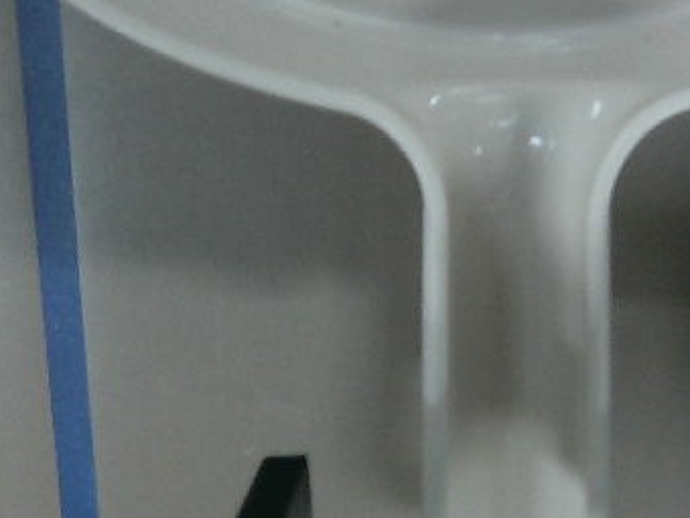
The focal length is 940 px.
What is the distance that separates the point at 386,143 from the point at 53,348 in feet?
0.334

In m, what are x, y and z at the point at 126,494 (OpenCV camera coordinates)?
(-0.058, 0.063, 0.257)

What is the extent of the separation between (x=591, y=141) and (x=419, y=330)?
0.095m

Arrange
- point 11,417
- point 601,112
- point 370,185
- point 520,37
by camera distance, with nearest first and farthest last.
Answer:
point 601,112 < point 520,37 < point 370,185 < point 11,417

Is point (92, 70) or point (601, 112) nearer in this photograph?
point (601, 112)

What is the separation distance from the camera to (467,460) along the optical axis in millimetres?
159

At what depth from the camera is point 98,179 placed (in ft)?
0.801

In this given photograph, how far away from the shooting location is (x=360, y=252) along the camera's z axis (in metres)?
0.238

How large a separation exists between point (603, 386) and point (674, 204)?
88mm

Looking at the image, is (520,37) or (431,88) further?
(520,37)

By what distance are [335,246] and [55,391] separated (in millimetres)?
84

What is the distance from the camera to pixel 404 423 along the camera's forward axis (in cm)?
24.4

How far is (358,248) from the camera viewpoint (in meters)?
0.238

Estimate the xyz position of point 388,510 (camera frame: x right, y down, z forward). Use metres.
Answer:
(0.012, 0.067, 0.247)

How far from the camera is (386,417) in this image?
0.801ft

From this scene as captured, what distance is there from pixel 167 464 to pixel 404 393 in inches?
2.60

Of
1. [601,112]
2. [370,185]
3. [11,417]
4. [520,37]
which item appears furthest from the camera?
[11,417]

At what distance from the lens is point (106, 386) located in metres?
0.253

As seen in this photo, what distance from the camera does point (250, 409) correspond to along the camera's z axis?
0.816 ft

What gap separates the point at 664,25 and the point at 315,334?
114mm

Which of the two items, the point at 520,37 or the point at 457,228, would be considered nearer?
the point at 457,228

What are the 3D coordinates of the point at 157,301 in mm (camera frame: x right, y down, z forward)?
(-48, 11, 247)

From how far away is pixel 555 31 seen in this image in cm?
19.0
